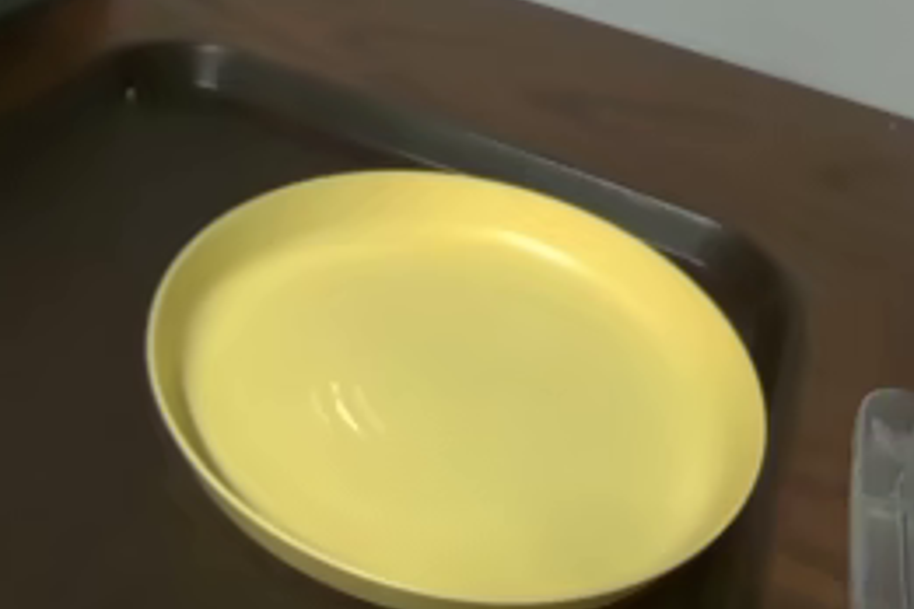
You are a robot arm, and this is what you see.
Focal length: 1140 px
the plate seen at (x=453, y=376) breadth	7.1 in
